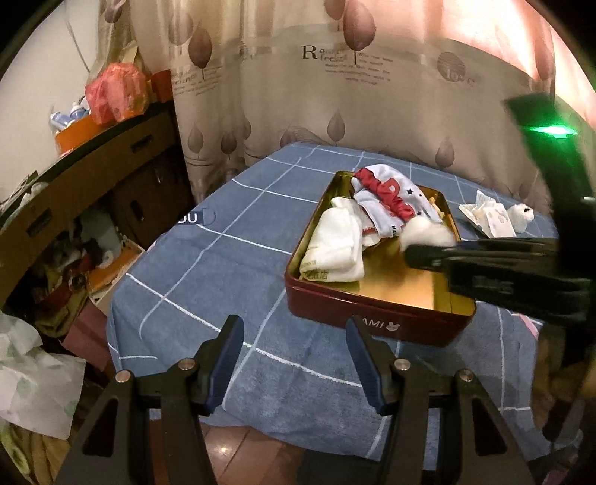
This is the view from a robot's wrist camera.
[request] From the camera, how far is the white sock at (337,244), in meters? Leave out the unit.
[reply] 0.22
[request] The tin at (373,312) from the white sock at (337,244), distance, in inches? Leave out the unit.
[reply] 3
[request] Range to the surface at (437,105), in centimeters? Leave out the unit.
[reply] 35
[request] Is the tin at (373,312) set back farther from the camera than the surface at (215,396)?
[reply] yes
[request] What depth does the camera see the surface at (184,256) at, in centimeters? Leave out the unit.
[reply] 28
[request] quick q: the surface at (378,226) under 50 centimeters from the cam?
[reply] yes
